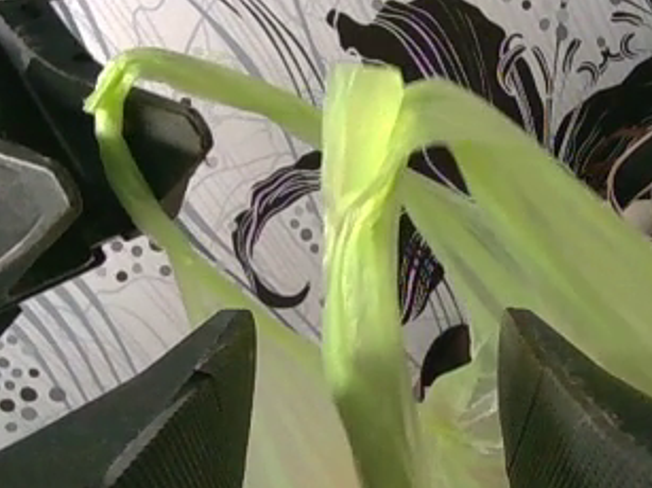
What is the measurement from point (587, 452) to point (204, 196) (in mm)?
738

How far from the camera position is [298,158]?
812mm

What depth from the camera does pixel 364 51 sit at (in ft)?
2.59

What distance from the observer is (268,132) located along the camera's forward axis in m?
0.80

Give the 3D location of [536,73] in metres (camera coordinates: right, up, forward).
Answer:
(0.216, 0.175, 0.832)

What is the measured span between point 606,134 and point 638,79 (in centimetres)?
6.7

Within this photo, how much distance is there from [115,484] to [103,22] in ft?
2.34

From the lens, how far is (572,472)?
0.295 ft

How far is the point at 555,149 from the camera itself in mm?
868

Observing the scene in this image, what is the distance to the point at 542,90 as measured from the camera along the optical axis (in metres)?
0.84

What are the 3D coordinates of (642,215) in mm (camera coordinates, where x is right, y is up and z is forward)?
(298, 27, 760)

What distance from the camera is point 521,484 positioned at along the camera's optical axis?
0.12m

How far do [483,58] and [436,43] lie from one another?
0.05m

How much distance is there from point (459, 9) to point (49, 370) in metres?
0.54

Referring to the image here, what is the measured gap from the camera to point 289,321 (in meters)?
0.87

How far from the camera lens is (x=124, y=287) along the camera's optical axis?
2.681ft

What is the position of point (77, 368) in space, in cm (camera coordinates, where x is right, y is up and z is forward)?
(-24.5, -12.3, 83.6)

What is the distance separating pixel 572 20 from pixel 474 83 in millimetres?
120
